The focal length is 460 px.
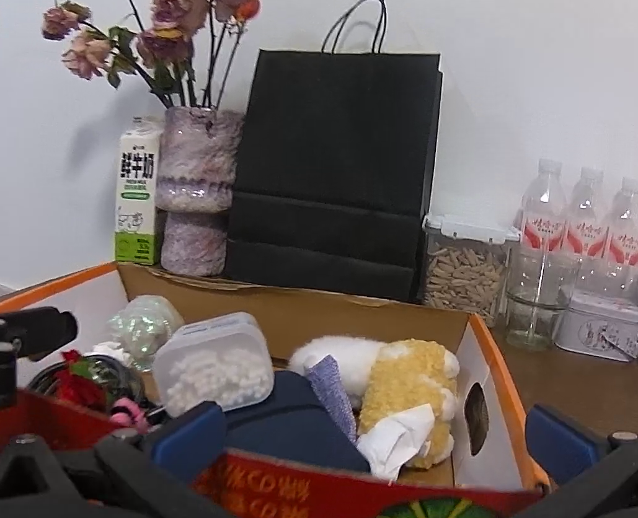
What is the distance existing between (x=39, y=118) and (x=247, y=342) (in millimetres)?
948

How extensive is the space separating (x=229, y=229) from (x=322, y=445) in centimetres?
44.9

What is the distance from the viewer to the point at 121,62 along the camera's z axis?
596 mm

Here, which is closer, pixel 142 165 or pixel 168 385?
pixel 168 385

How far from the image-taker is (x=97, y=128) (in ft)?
2.71

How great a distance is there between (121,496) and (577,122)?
2.230 feet

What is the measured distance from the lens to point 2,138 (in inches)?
36.78

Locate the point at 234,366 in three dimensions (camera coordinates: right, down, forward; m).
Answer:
(-0.049, 0.060, 0.253)

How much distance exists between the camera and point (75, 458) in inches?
3.15

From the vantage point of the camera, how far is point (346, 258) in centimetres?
57.9

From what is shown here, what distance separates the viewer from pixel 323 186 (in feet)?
1.91

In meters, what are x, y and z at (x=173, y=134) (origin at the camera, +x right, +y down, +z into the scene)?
(-0.211, -0.180, 0.625)

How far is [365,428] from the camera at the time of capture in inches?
9.88

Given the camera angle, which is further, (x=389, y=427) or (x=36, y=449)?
(x=389, y=427)

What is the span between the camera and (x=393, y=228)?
55.5 centimetres

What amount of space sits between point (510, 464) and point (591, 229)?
47.9 cm

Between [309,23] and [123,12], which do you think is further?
[123,12]

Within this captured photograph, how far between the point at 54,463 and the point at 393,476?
0.18m

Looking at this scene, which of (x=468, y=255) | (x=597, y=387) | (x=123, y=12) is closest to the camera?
(x=597, y=387)

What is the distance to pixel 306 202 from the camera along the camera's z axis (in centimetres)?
59.1

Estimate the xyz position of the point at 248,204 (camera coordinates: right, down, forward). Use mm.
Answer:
(-95, -74, 616)

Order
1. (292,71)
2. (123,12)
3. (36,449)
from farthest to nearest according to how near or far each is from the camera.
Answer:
1. (123,12)
2. (292,71)
3. (36,449)

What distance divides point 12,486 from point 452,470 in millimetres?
249
